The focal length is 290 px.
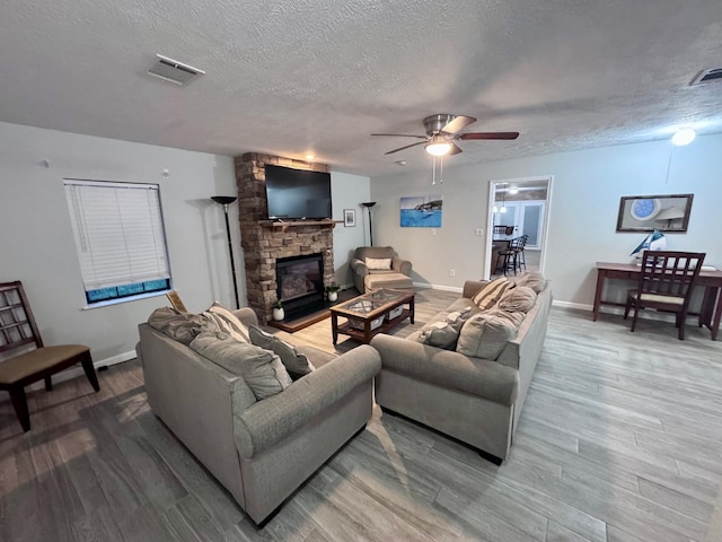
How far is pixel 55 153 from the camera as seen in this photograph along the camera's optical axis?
8.61 ft

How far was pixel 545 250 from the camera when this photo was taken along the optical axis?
4.59m

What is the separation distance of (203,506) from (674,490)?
251 centimetres

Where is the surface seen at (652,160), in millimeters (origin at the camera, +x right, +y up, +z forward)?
(3744, 1412, 3723)

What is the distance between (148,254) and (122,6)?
8.98ft

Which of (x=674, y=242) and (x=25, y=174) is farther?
(x=674, y=242)

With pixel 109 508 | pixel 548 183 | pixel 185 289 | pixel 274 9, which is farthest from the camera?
pixel 548 183

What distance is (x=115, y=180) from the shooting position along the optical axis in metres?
2.99

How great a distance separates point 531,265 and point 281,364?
8.52m

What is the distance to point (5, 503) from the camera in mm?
1564

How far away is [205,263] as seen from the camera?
377cm

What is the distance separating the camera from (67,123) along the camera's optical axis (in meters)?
2.44

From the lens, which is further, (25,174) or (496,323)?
(25,174)

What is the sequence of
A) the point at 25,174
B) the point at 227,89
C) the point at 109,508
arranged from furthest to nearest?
the point at 25,174 > the point at 227,89 > the point at 109,508

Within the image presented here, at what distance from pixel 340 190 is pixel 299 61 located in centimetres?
402

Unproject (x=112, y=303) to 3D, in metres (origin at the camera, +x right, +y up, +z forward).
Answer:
(-2.61, -0.34, 3.04)

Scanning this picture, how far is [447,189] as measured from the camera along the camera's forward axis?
5.39m

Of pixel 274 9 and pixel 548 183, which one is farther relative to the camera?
pixel 548 183

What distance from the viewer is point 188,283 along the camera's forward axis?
364cm

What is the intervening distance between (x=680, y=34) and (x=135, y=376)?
15.1ft

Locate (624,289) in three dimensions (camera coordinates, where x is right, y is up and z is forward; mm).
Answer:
(3726, -263, 4102)

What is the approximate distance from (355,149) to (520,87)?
2.06 meters

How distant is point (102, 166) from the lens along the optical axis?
2.88 metres
